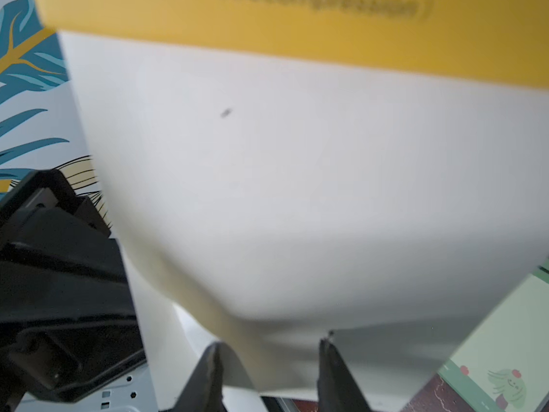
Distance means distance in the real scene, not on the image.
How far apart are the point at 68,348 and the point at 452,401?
0.36 m

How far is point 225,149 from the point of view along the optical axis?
5.5cm

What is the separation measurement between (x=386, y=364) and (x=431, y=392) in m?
0.32

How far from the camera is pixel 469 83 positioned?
4.5 centimetres

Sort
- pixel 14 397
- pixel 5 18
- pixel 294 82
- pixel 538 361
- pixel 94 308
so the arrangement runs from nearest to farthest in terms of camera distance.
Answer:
pixel 294 82 < pixel 94 308 < pixel 14 397 < pixel 538 361 < pixel 5 18

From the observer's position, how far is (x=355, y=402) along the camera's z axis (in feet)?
0.25

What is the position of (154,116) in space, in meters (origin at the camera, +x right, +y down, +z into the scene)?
(-0.020, -0.014, 0.052)

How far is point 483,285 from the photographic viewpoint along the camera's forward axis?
7.3cm

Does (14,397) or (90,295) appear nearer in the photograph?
(90,295)

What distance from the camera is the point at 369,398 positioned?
122 millimetres

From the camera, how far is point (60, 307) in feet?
0.36

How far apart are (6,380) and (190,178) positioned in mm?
127

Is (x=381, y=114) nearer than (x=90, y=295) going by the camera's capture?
Yes

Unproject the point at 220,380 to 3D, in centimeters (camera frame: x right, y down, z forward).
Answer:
(-1.4, 4.1, 8.9)

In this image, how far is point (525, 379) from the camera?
30.5 cm

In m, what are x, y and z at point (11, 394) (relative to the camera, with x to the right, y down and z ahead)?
(-0.103, 0.068, 0.133)

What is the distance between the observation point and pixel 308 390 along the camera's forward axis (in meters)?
0.12

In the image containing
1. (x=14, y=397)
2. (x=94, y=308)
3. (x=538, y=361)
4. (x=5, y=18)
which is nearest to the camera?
(x=94, y=308)

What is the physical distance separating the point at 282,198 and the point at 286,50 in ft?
0.09

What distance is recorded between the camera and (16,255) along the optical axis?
0.405 ft

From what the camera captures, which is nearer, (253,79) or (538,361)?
(253,79)

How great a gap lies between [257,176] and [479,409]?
0.37 metres

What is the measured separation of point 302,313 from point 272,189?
0.04m
